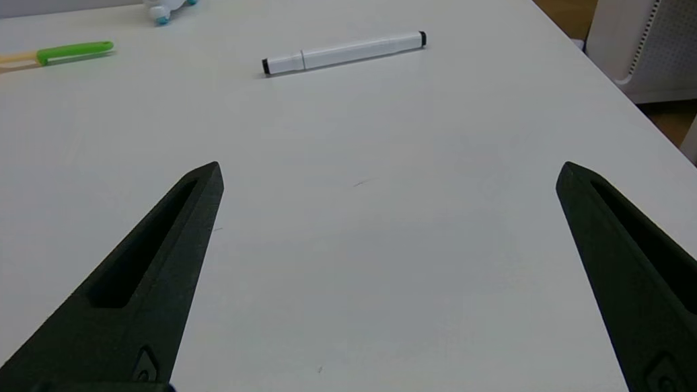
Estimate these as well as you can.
hey which is further back, the spot at [473, 360] or the spot at [352, 217] Answer: My answer is the spot at [352, 217].
Figure out whether the spot at [101, 370] or the spot at [377, 121] is nearer the camera. Answer: Pretty sure it's the spot at [101, 370].
Find the depth of the spot at [231, 184]. Answer: Estimated at 33.7 cm.
What's the camera's distance to the spot at [238, 385]? Answer: The spot at [238, 385] sits about 24.2 cm away.
